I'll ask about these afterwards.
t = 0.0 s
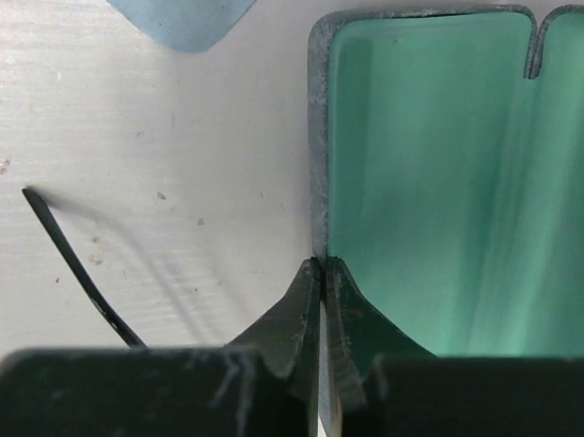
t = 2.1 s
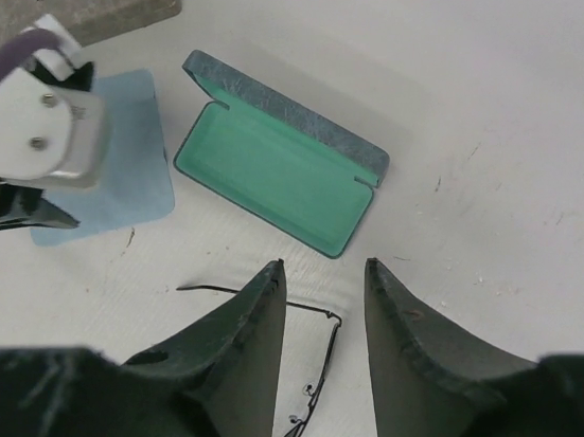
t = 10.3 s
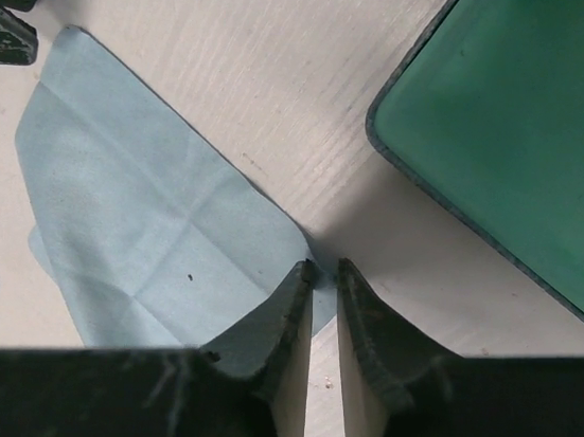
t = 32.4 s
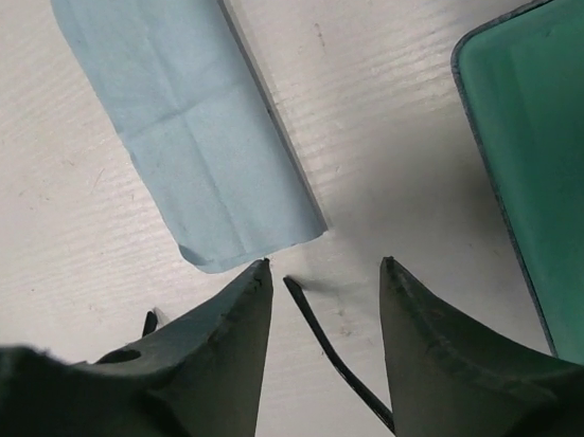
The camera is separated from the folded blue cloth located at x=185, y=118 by 19 centimetres.
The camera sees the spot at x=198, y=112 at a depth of 18 centimetres.
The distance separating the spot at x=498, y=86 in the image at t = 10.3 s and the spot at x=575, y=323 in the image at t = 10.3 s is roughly 7 centimetres.
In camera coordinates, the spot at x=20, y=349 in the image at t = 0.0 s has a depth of 18 centimetres.
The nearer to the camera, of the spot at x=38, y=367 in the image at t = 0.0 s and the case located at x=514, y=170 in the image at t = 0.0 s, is the spot at x=38, y=367 in the image at t = 0.0 s.
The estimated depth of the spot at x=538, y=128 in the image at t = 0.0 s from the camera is 14 centimetres.
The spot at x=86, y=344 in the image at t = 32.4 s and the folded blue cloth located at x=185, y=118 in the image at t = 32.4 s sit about 14 centimetres from each other.
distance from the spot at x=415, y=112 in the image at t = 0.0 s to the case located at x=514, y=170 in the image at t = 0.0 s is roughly 4 centimetres
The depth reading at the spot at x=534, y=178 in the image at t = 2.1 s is 36 centimetres.
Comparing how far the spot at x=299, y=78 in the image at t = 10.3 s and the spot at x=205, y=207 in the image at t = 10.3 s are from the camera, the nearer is the spot at x=299, y=78 in the image at t = 10.3 s.
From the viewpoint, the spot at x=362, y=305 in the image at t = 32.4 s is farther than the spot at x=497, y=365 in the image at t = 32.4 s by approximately 12 centimetres.
